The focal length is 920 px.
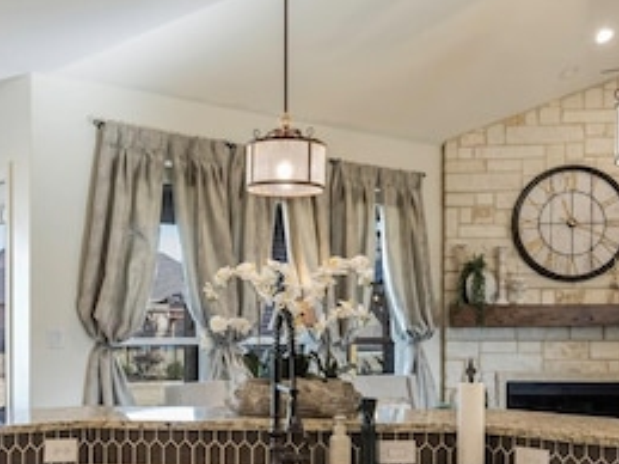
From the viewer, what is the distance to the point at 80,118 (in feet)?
17.6

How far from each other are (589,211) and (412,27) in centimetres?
264

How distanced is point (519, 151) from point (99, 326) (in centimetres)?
395

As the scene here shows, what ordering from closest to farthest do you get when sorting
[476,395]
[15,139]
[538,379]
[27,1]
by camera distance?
[476,395], [27,1], [15,139], [538,379]

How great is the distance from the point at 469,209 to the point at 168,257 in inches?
111

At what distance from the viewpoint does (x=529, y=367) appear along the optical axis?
24.6ft

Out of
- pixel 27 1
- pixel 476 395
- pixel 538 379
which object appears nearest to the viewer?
pixel 476 395

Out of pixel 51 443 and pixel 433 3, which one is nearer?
pixel 51 443

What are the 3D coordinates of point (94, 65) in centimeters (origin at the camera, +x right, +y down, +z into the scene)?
(-124, -95, 532)

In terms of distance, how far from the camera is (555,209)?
7646 mm

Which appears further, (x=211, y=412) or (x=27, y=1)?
(x=27, y=1)

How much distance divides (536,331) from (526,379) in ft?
1.28

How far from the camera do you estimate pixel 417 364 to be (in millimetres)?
7319

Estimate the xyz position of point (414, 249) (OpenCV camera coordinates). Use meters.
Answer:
(0.80, 0.15, 7.31)

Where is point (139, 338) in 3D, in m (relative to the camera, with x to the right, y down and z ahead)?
(-1.07, 0.67, 5.67)

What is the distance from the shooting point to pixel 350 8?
537 cm

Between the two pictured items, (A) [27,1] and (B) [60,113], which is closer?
(A) [27,1]

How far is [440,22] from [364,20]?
0.61 m

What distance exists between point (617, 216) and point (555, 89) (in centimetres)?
112

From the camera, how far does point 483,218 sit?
7657mm

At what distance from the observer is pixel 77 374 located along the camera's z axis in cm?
518

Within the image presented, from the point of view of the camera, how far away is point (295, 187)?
3.44 metres

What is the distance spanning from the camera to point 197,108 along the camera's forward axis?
235 inches
